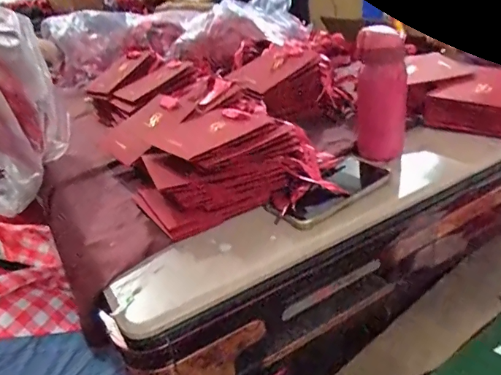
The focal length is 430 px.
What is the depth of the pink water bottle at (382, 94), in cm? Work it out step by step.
Endpoints: (382, 25), (382, 161)
Actual size: about 19.1 cm
Apparent size = 161 - 25 = 136 px
Distance from the camera = focal length * actual size / apparent size = 430 * 19.1 / 136 = 60.4 cm
